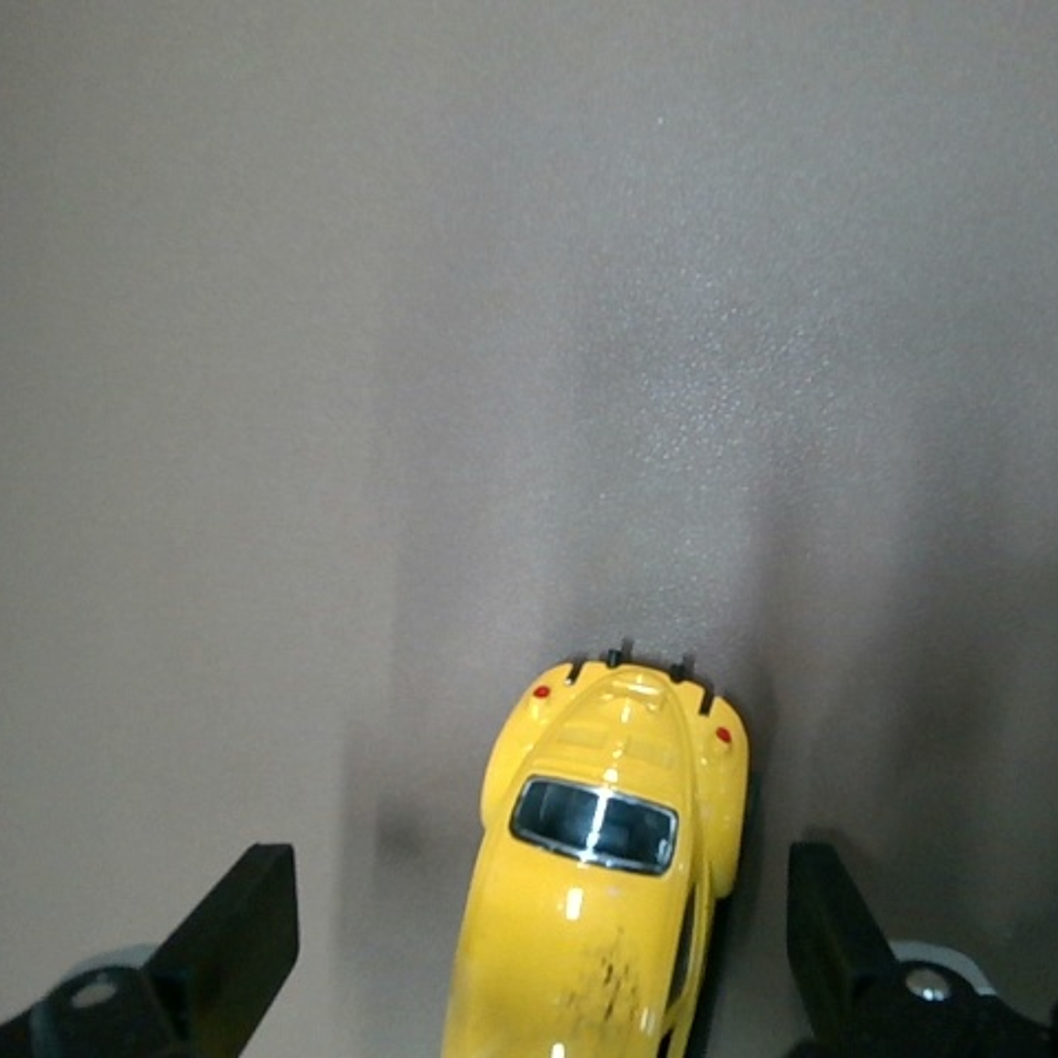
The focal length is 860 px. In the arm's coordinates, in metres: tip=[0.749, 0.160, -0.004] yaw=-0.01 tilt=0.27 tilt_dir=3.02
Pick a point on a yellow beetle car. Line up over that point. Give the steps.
Yellow beetle car: at (605, 882)
Going straight down, the gripper lands at: (544, 861)
Error right in the picture ≈ 0.021 m
Error up in the picture ≈ 0.013 m (measured parallel to the ground, though from here the point appears below the landing spot)
Picture right, in the arm's axes = (cos(yaw), sin(yaw)) = (cos(-0.01), sin(-0.01)) = (1.000, -0.010)
Picture up, in the arm's axes = (-sin(yaw), cos(yaw)) = (0.010, 1.000)
Move = error right · picture right + error up · picture up = 0.021 · (1.000, -0.010) + 0.013 · (0.010, 1.000) = (0.021, 0.013) m
Goal = tip + move = (0.749, 0.160) + (0.021, 0.013) = (0.770, 0.173) m
Length of the move = √(0.021² + 0.013²) = 0.025 m
Lined up already (within 0.02 m)? 0.025 ≥ 0.02, so no
